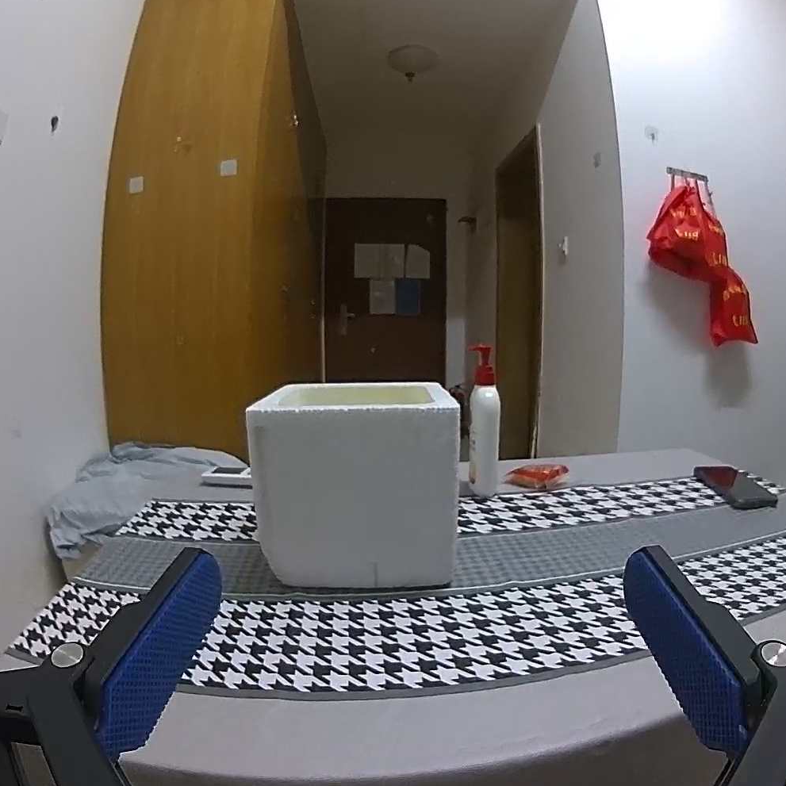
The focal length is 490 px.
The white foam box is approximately 6.5 inches in width.
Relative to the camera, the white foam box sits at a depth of 14.9 inches.
